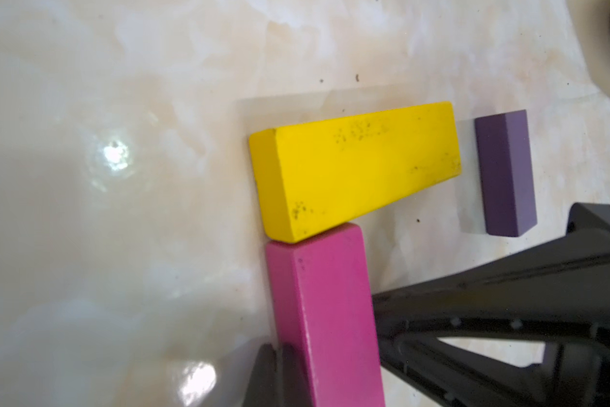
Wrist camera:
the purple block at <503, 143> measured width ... 27 mm
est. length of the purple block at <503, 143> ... 60 mm
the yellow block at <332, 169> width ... 28 mm
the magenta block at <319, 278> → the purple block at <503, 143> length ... 135 mm
